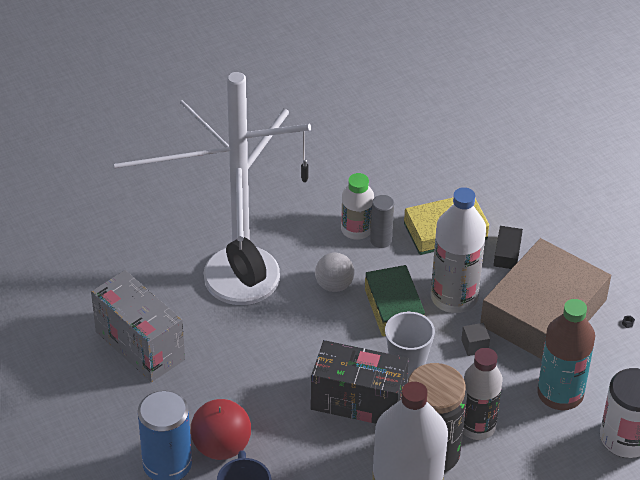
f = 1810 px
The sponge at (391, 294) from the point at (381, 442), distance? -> 1.5 ft
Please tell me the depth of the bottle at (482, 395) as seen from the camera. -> 7.8 ft
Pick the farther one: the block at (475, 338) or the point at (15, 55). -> the point at (15, 55)
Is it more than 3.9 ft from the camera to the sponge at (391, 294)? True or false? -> true
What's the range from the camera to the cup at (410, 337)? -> 8.4 ft
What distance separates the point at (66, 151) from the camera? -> 9.3 ft
